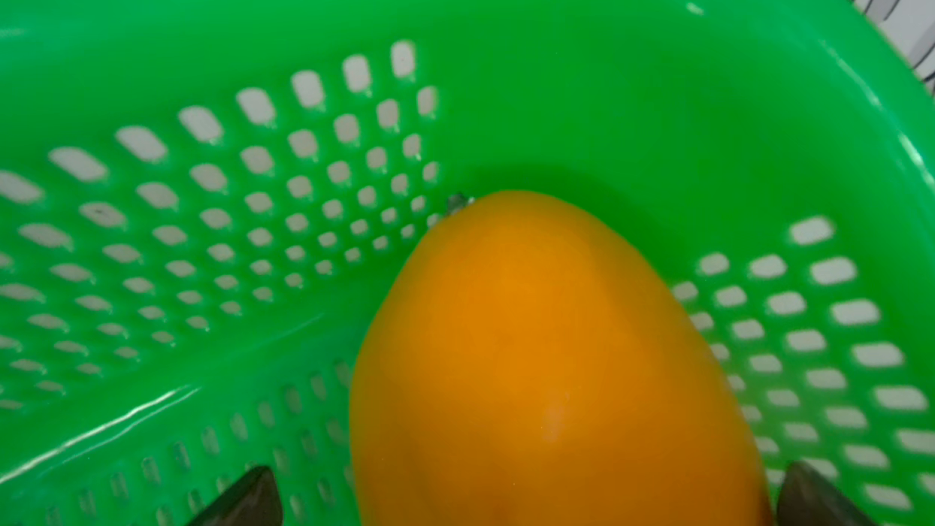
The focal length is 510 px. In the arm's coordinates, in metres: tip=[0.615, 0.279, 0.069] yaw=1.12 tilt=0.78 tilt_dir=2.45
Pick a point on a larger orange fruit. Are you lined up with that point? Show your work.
Larger orange fruit: pixel (503, 397)
Going straight down, the gripper lands at: (530, 486)
Offset right in the image: about -0.010 m
Offset up in the image: about 0.016 m
Image right, in the arm's axes = (cos(yaw), sin(yaw)) = (cos(1.12), sin(1.12)) = (0.436, 0.900)
Image up, in the arm's axes = (-sin(yaw), cos(yaw)) = (-0.900, 0.436)
Move = offset right * image right + offset up * image up = -0.010 * (0.436, 0.900) + 0.016 * (-0.900, 0.436) = (-0.019, -0.002) m
New position = tip + move = (0.615, 0.279) + (-0.019, -0.002) = (0.596, 0.277) m
Distance to move = sqrt((-0.019)^2 + (-0.002)^2) = 0.019 m
Lined up (within 0.02 m)? 0.019 < 0.02, so yes
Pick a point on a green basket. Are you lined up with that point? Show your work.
Green basket: pixel (162, 113)
Going straight down, the gripper lands at: (530, 486)
Offset right in the image: about -0.061 m
Offset up in the image: about 0.053 m
Image right, in the arm's axes = (cos(yaw), sin(yaw)) = (cos(1.12), sin(1.12)) = (0.436, 0.900)
Image up, in the arm's axes = (-sin(yaw), cos(yaw)) = (-0.900, 0.436)
Move = offset right * image right + offset up * image up = -0.061 * (0.436, 0.900) + 0.053 * (-0.900, 0.436) = (-0.074, -0.032) m
New position = tip + move = (0.615, 0.279) + (-0.074, -0.032) = (0.541, 0.247) m
Distance to move = sqrt((-0.074)^2 + (-0.032)^2) = 0.081 m
Lined up (within 0.02 m)? 0.081 >= 0.02, so no
